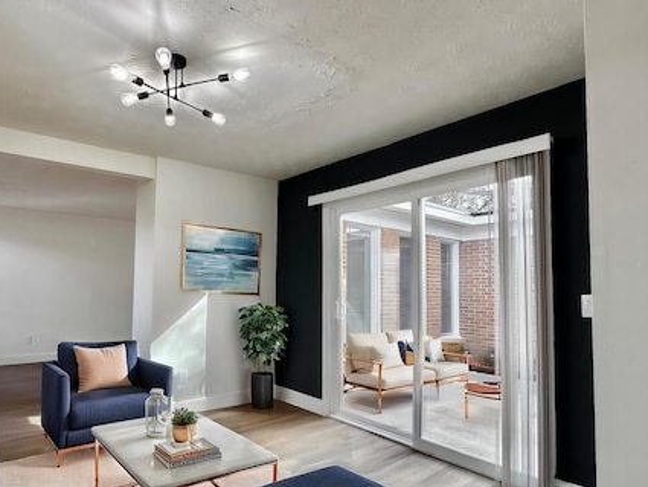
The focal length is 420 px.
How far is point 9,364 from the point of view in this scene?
6.24m

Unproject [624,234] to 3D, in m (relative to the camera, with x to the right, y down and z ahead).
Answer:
(0.70, -0.02, 1.14)

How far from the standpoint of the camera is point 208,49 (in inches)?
95.4

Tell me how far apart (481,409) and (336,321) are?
61.8 inches

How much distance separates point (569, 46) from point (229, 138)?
2.50m

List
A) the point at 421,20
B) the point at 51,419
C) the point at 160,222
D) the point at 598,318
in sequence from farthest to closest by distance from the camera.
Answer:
the point at 160,222
the point at 51,419
the point at 421,20
the point at 598,318

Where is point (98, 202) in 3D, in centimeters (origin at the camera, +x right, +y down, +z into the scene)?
(-357, -64, 624)

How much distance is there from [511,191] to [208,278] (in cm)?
301

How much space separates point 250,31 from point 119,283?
6.75 metres

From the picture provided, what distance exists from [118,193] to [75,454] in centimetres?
372

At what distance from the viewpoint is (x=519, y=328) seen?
120 inches

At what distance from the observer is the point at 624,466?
42.9 inches

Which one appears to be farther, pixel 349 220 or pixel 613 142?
pixel 349 220

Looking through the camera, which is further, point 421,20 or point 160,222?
point 160,222

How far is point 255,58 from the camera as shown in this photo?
2.56m

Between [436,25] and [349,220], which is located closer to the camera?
[436,25]

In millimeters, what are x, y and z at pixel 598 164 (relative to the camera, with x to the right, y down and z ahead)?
(672, -192, 1192)

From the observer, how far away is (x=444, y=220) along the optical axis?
381 cm

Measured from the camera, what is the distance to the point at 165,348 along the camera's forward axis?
4.16 meters

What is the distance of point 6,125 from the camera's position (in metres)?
3.32

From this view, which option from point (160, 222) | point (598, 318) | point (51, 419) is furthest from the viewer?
point (160, 222)

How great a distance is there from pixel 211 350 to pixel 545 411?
3.12 m

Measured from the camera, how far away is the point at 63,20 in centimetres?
207
